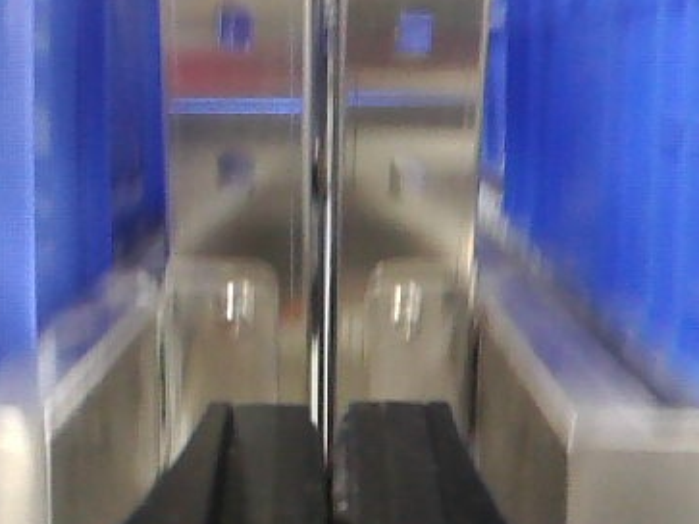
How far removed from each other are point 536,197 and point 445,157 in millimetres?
94

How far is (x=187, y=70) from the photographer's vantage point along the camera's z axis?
0.298m

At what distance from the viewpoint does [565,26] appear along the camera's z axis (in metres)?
0.352

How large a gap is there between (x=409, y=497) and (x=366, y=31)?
0.776 ft

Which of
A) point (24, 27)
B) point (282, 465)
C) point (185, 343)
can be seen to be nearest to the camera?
point (282, 465)

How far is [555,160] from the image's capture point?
386 millimetres

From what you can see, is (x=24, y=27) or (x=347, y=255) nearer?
(x=24, y=27)

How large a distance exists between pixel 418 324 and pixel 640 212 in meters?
0.091

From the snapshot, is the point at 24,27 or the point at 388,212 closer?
the point at 24,27

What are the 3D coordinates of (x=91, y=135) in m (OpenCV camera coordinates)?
(-0.083, -0.040, 0.300)

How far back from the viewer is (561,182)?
15.29 inches

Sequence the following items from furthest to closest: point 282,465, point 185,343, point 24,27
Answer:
point 185,343, point 24,27, point 282,465

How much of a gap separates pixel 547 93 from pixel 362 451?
30.3cm

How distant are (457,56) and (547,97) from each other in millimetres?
63

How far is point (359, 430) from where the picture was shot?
102 mm

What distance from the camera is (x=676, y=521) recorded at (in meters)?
0.249

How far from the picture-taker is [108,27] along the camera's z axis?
0.934ft

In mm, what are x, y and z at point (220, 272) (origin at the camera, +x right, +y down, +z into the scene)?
(-44, 4, 326)

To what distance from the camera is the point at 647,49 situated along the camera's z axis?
32.0 cm

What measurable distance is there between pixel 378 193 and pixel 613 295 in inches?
4.08

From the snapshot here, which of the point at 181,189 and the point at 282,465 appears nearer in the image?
the point at 282,465

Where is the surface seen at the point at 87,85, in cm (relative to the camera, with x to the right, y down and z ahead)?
(-8.2, -5.5, 29.4)

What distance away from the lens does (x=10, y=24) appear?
258 mm
